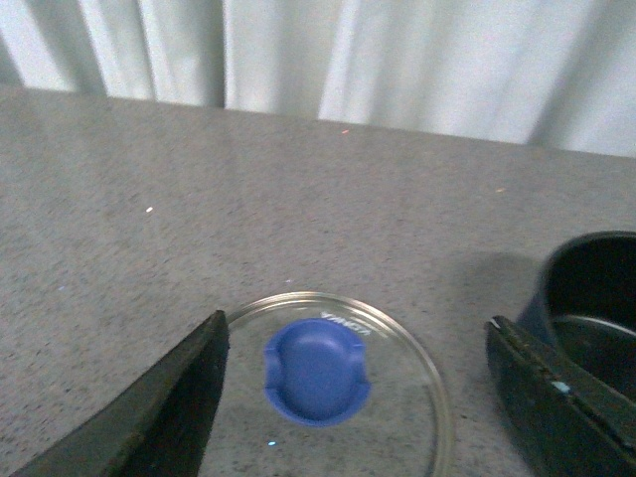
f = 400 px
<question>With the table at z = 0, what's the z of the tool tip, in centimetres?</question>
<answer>about 15.3 cm</answer>
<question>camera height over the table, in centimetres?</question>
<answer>about 23.6 cm</answer>
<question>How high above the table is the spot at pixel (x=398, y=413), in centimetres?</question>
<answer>about 0.0 cm</answer>
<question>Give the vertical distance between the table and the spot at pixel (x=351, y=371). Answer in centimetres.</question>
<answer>about 5.2 cm</answer>
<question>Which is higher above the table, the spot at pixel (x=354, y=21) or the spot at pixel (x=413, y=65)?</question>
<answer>the spot at pixel (x=354, y=21)</answer>
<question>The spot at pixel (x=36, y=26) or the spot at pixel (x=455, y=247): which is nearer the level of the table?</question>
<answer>the spot at pixel (x=455, y=247)</answer>
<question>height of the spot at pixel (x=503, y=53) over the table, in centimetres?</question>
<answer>about 11.3 cm</answer>
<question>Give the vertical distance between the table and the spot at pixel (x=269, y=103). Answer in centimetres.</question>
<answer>about 1.9 cm</answer>
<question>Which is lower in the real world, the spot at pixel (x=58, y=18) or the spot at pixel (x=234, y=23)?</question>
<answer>the spot at pixel (x=58, y=18)</answer>
